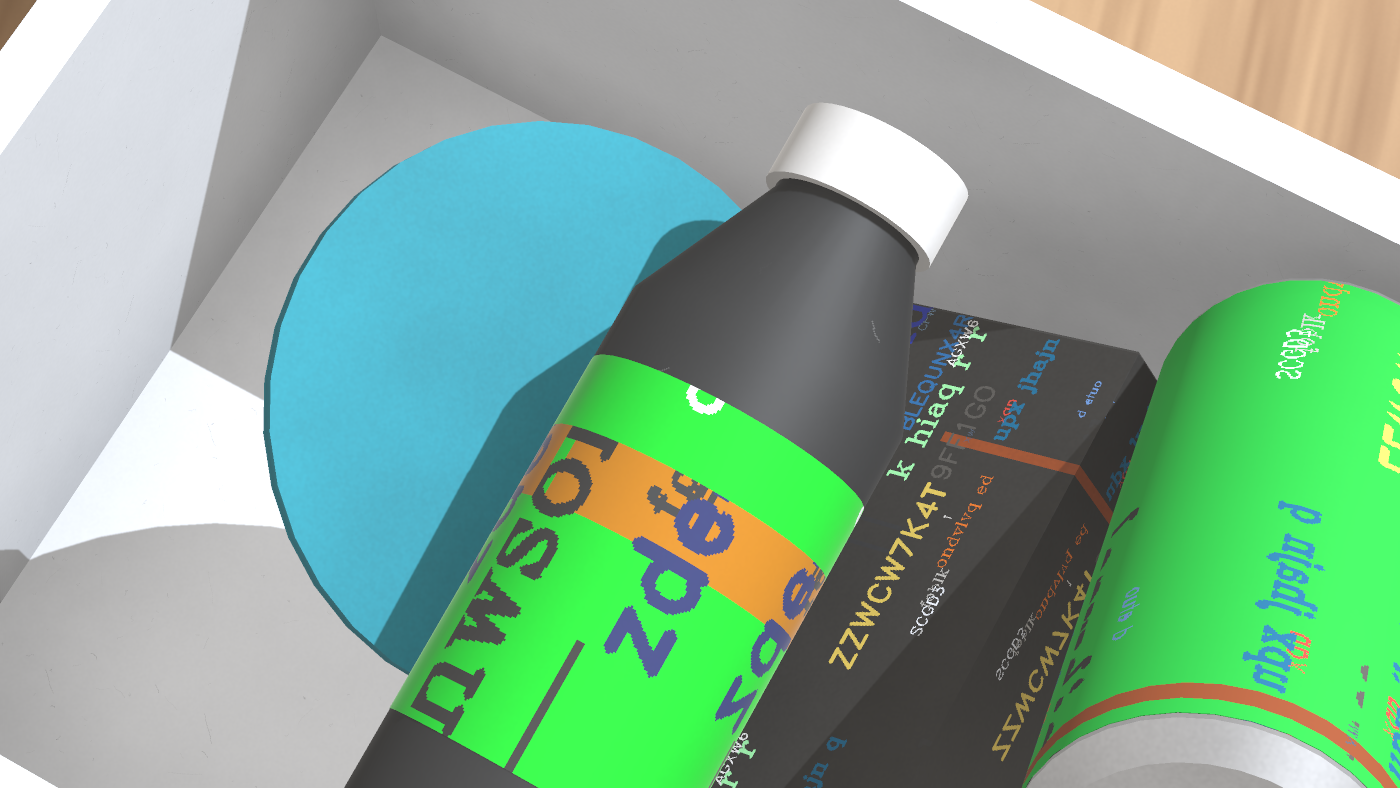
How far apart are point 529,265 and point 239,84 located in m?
0.101

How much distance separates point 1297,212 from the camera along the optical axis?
0.445m

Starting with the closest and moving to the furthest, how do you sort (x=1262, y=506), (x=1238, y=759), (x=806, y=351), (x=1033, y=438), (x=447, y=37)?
(x=1238, y=759) < (x=1262, y=506) < (x=806, y=351) < (x=1033, y=438) < (x=447, y=37)

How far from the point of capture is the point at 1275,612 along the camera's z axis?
35.9cm

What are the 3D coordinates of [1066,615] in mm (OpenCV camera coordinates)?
(62, 37, 455)

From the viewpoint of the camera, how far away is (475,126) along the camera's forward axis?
572mm

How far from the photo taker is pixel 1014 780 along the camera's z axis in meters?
0.453

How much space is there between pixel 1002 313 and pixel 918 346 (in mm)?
63

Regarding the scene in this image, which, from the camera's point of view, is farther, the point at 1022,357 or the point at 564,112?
the point at 564,112

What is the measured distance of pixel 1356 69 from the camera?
58.3cm

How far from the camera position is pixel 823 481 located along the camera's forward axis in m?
0.410

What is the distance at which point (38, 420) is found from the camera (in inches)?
19.99

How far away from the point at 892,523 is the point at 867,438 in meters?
0.050

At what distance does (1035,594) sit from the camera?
17.59 inches

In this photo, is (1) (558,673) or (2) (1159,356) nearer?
(1) (558,673)

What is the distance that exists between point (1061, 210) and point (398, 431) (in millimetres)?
130

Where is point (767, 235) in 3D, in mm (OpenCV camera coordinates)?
(10, -24, 419)

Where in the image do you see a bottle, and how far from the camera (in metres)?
[688, 489], 0.402 metres
